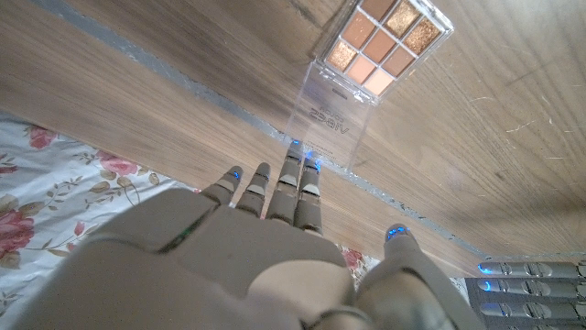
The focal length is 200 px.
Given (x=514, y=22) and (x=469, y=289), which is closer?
(x=514, y=22)

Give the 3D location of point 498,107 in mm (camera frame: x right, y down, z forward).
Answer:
(179, -53, 181)

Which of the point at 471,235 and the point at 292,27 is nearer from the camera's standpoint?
the point at 292,27

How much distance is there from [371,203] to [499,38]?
0.262 metres

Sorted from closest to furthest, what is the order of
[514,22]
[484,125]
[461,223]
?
[514,22] → [484,125] → [461,223]

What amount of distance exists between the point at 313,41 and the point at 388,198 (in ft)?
0.863

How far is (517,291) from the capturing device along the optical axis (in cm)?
28.6

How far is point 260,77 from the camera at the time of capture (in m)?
0.194

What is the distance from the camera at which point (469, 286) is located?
782 mm

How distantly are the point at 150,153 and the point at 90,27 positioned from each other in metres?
0.195

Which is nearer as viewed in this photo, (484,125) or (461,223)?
(484,125)

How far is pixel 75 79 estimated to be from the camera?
0.761 ft

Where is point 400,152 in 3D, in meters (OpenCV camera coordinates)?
(0.126, -0.022, 0.247)

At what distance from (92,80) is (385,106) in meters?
0.319

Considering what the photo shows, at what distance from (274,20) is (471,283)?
1.031m

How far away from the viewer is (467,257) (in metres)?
0.516

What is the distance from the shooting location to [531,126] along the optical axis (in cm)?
19.2

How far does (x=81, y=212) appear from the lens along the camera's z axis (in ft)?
1.081

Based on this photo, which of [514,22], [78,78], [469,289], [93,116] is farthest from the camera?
[469,289]

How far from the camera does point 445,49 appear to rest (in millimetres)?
151

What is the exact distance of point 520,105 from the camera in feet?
0.580

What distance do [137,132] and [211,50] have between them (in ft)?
0.658

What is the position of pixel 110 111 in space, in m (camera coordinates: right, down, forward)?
(-0.244, -0.074, 0.269)
